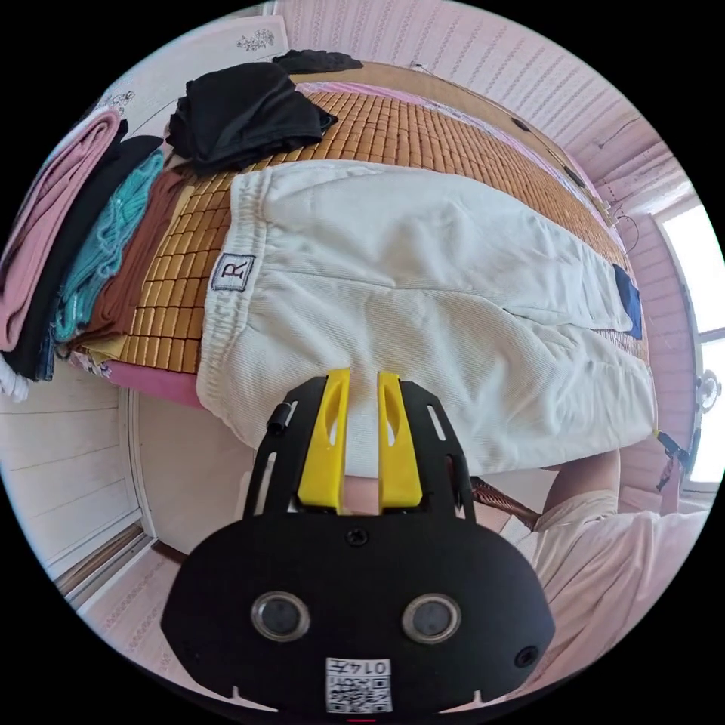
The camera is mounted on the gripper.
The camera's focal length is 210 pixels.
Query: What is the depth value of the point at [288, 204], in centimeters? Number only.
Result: 16.6
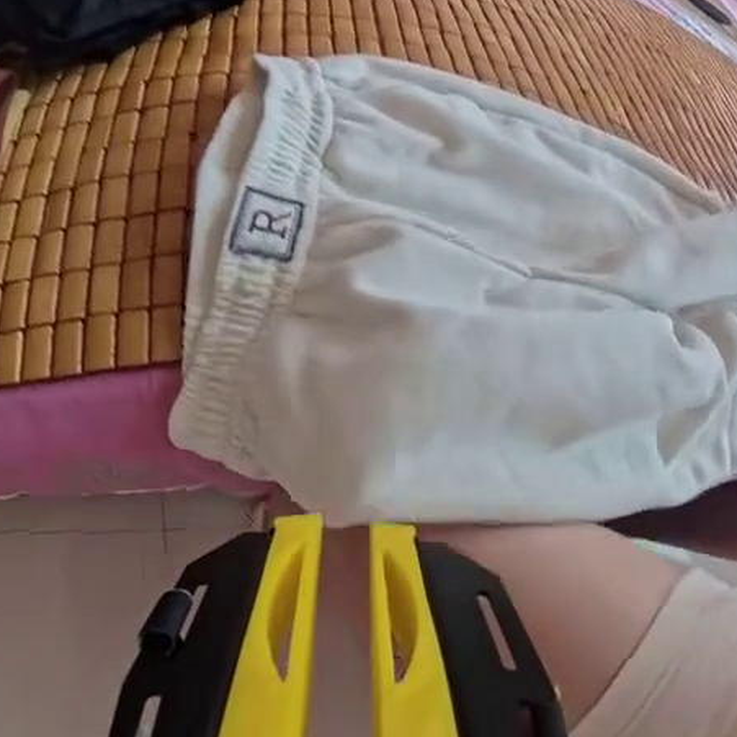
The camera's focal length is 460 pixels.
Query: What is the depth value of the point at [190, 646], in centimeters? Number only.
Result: 6.8
